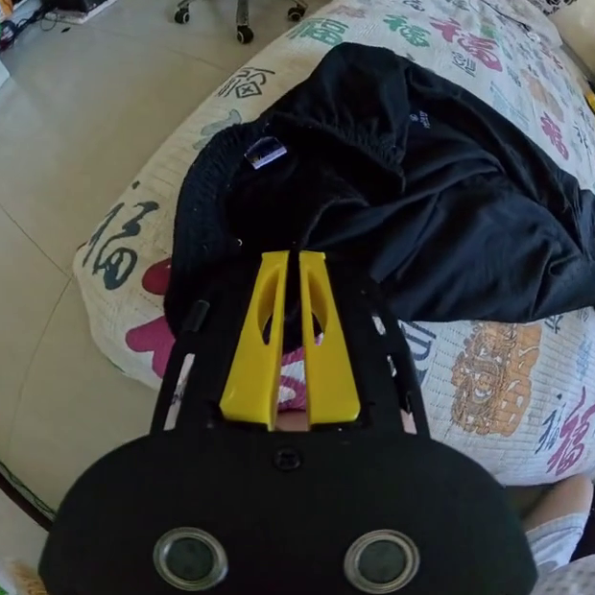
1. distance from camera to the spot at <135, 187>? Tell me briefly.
It's 25.9 cm away.
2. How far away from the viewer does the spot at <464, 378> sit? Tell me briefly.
Looks like 31.7 cm.
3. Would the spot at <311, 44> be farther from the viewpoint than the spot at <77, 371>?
Nope
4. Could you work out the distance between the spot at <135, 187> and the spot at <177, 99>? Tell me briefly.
Around 87.6 cm.
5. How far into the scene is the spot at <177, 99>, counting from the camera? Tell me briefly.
About 79.3 cm from the camera.
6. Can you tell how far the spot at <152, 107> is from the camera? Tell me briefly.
Its depth is about 77.5 cm.
